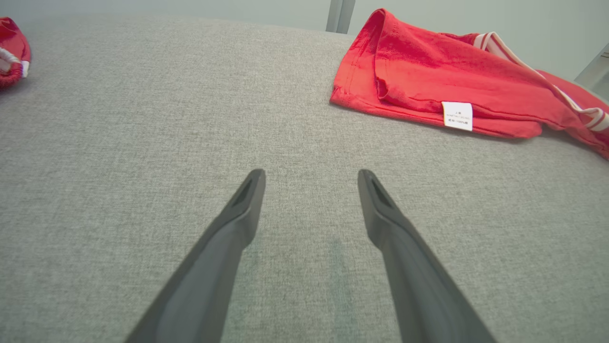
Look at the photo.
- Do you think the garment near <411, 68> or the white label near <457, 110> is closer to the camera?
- The white label.
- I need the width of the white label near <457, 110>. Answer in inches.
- 1.1 in.
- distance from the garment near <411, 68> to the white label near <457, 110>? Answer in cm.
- 7.6 cm.
